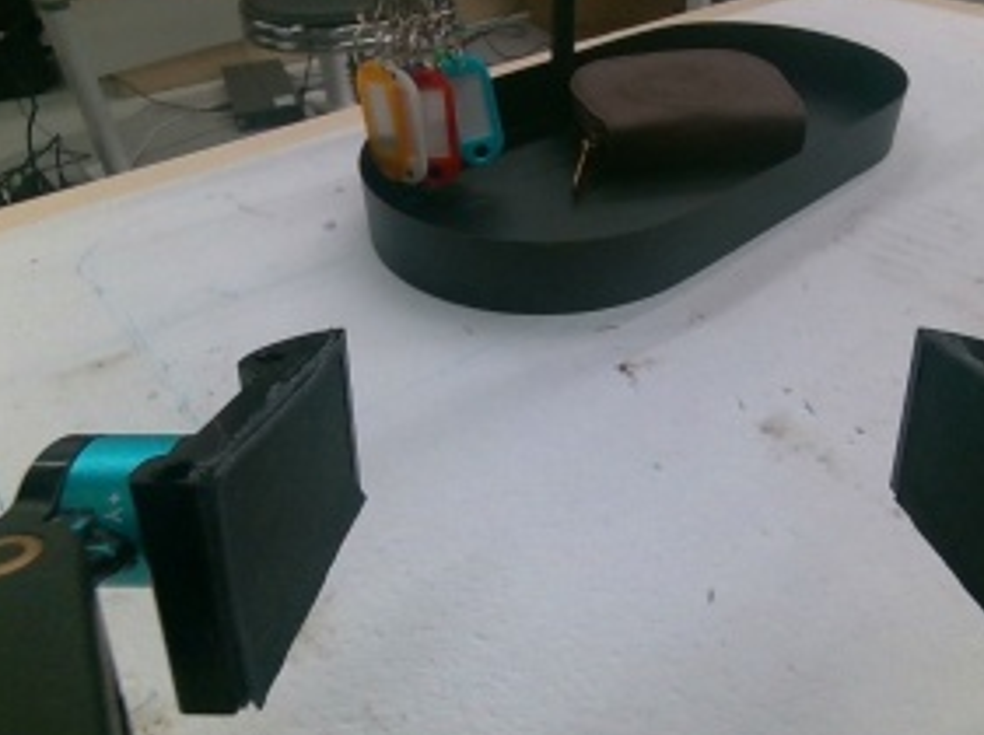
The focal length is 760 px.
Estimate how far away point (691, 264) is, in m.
0.287
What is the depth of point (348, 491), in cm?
9.9
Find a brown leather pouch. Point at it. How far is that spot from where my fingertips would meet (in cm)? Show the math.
Where the fingertips would meet: pixel (625, 417), depth ≈ 11.4 cm
Brown leather pouch: pixel (688, 106), depth ≈ 35.2 cm
Forward = object depth − fingertip depth = 35.2 − 11.4 = 23.8 cm
Right of the fingertips ≈ 4.9 cm
Down from the fingertips ≈ -12.8 cm
Distance = √(forward² + right² + down²) = √(23.8² + 4.9² + (-12.8)²) = 27.5 cm
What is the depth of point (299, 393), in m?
0.085
